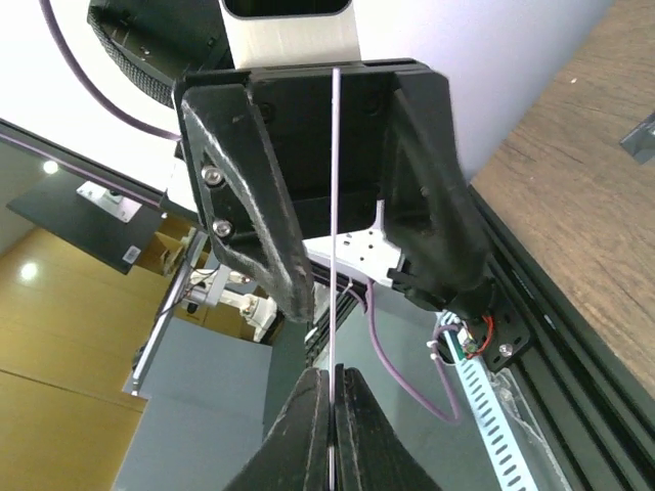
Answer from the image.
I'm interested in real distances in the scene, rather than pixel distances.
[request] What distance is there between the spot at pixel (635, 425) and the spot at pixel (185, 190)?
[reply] I get 476 mm.
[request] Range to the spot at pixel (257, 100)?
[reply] It's about 136 mm away.
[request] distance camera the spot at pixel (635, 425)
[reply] The depth is 327 mm.
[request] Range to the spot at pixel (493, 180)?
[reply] Close to 643 mm.
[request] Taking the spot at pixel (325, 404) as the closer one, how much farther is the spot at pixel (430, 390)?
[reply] Looks like 490 mm.
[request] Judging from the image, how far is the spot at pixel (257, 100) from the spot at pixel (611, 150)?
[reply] Around 485 mm, point to point.
